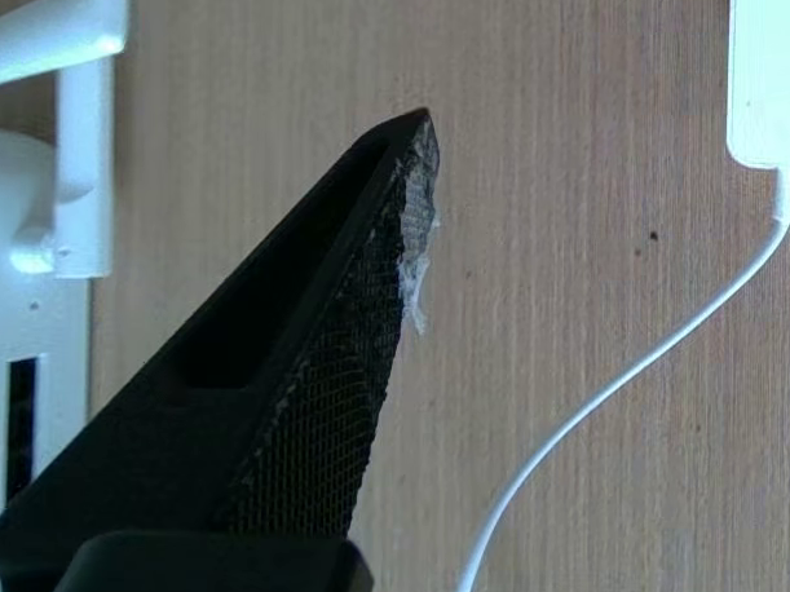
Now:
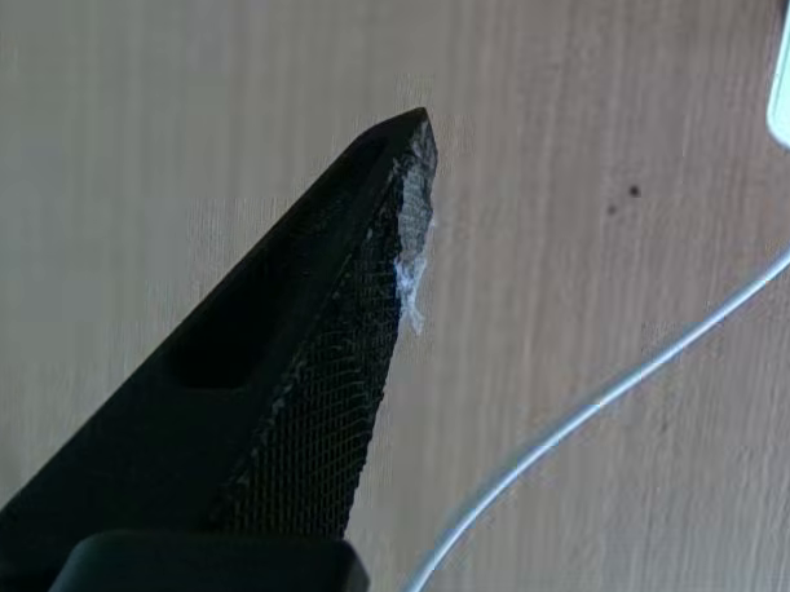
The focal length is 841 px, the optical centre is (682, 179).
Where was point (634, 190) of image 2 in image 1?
[653, 235]
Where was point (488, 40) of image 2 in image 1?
[533, 133]
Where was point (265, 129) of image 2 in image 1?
hidden
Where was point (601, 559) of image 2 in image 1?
[659, 554]
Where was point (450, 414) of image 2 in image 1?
[526, 436]
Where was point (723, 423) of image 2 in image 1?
[746, 420]
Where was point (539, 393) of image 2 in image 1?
[595, 411]
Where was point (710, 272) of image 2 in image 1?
[720, 293]
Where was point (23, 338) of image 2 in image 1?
hidden
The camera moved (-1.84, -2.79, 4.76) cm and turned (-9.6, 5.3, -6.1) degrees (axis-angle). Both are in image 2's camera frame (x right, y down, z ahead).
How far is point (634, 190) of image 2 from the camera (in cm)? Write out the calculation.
In image 1: (653, 235)
Lens distortion: small
Corrected for the turn = (653, 235) rotated by (9.6, -5.3, 6.1) degrees = (576, 86)
Disparity in y = 86 - 190 = -104 px
Pixels from centre = 86 - 179 = -93 px
Depth = (focal length * move down - pixels from centre * move ahead) / disparity = (841 * (-2.79) - (-93) * 4.76) / (-104) = (-2346.39 - (-442.68)) / (-104) = -1903.71 / (-104) = 18.3 cm
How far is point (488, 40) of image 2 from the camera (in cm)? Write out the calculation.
In image 1: (533, 133)
Lens distortion: small
Corrected for the turn = (533, 133) rotated by (9.6, -5.3, 6.1) degrees = (460, -34)
Disparity in y = -34 - 40 = -74 px
Pixels from centre = -34 - 179 = -213 px
Depth = (focal length * move down - pixels from centre * move ahead) / disparity = (841 * (-2.79) - (-213) * 4.76) / (-74) = (-2346.39 - (-1013.88)) / (-74) = -1332.51 / (-74) = 18.0 cm
